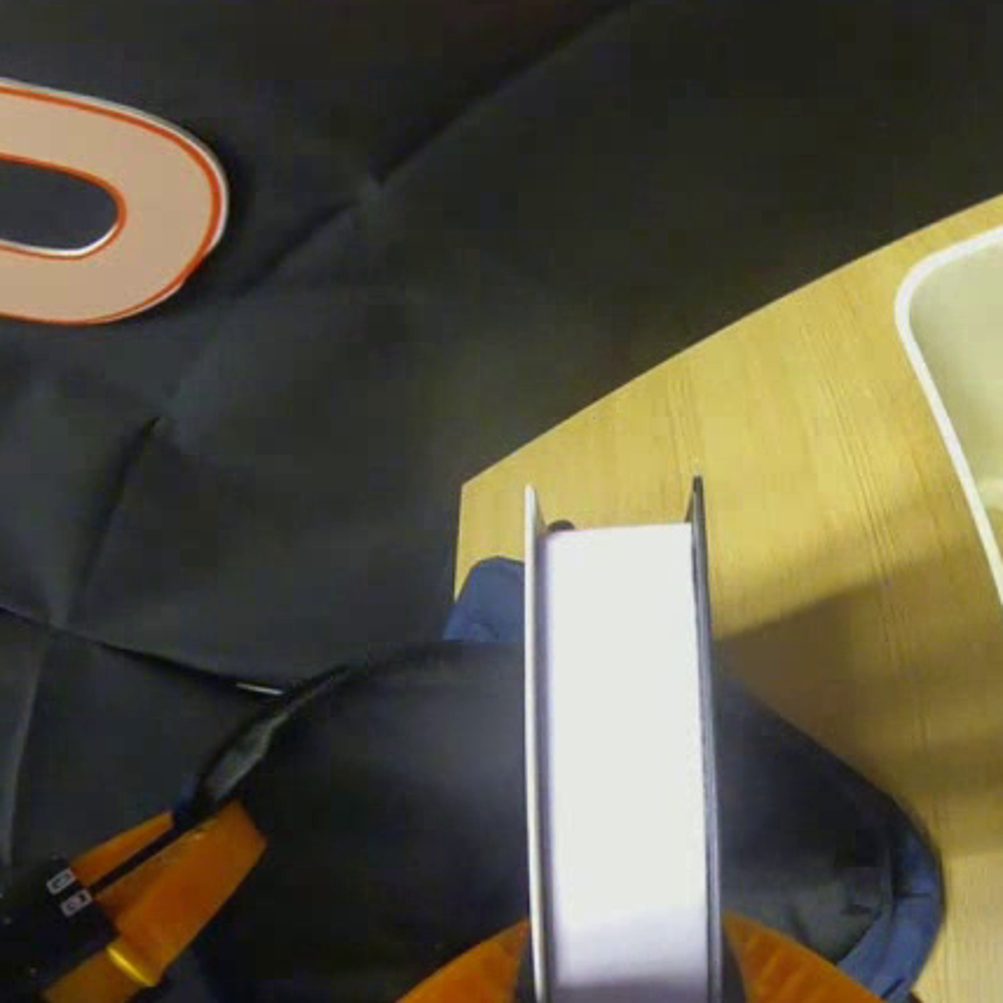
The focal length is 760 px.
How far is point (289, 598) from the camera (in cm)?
75.5
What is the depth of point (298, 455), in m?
0.622
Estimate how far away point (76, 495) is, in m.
0.570
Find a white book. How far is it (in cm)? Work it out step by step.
Position in the image: (619, 577)
Edge pixels: (532, 862), (715, 856)
Apparent span = sqrt((715 - 532)**2 + (862 - 856)**2) = 183 px
Real span ~ 3.0 cm
Distance = focal length * real span / apparent span = 760 * 3.0 / 183 = 12.5 cm
